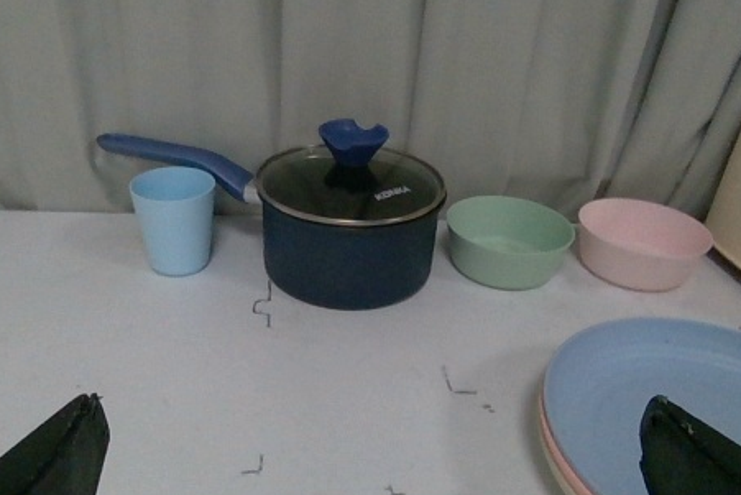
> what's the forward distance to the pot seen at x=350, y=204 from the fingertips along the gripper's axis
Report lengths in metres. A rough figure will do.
0.42
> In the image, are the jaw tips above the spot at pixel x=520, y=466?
yes
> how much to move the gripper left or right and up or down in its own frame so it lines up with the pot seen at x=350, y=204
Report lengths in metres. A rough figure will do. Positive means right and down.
(0.03, 0.16)
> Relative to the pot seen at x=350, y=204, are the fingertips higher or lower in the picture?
lower
